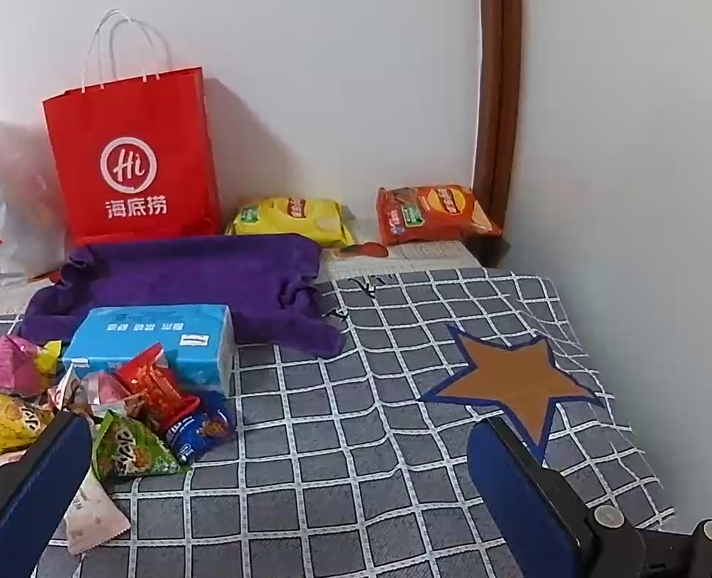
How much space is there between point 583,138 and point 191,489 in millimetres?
606

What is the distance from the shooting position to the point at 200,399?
1.221 ft

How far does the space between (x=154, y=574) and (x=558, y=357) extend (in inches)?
17.61

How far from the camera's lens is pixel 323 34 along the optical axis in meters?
0.61

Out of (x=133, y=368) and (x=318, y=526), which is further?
(x=133, y=368)

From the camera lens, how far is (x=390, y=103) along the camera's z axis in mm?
694

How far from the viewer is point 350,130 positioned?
0.70 m

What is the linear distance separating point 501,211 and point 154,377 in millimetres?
654

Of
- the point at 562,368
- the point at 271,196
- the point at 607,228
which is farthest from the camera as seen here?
the point at 271,196

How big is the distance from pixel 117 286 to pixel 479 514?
0.52 m

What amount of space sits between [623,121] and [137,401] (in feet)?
1.96

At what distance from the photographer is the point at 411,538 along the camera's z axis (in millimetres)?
279

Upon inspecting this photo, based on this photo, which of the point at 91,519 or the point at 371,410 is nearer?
the point at 91,519

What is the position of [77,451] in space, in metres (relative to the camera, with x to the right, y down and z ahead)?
(-0.064, 0.039, 0.086)

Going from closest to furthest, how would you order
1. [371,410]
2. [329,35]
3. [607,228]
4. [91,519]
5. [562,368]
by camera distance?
1. [91,519]
2. [371,410]
3. [562,368]
4. [607,228]
5. [329,35]

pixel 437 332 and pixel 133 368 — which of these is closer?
pixel 133 368

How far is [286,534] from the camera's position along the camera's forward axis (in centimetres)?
28.4

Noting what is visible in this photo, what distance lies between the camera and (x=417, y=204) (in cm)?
71.8

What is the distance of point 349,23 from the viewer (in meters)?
0.61

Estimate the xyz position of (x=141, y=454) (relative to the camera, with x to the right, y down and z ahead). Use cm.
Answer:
(-16.0, 12.8, 29.6)

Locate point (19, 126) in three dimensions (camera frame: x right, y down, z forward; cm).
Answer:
(-54.3, -27.7, 54.9)

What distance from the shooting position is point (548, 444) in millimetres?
357

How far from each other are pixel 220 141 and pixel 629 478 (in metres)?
0.70
